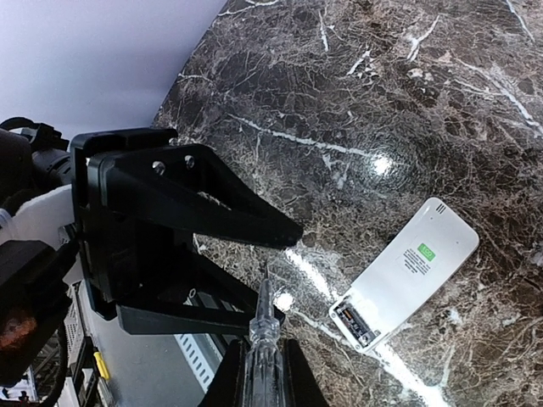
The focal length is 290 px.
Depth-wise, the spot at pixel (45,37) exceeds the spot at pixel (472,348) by 23.9 centimetres.
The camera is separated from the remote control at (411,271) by 19.9 centimetres.
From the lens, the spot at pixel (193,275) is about 15.8 centimetres away.
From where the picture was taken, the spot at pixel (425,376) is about 18.2 centimetres away.
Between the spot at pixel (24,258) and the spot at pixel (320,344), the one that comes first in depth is the spot at pixel (24,258).
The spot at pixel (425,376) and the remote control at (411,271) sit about 9.1 centimetres from each other.
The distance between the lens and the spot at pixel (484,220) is 18.2 centimetres.
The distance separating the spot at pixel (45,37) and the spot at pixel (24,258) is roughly 60.3 centimetres.
